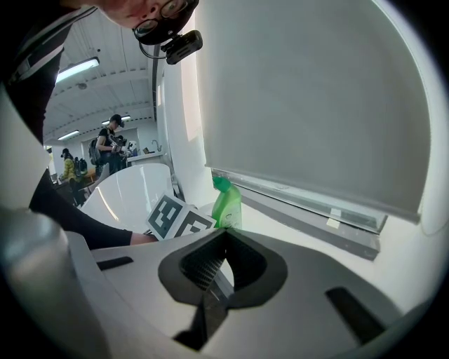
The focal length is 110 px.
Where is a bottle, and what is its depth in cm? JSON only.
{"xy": [226, 211], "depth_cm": 24.5}
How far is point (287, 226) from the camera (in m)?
0.33
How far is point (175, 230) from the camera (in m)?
0.12
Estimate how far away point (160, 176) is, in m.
0.78
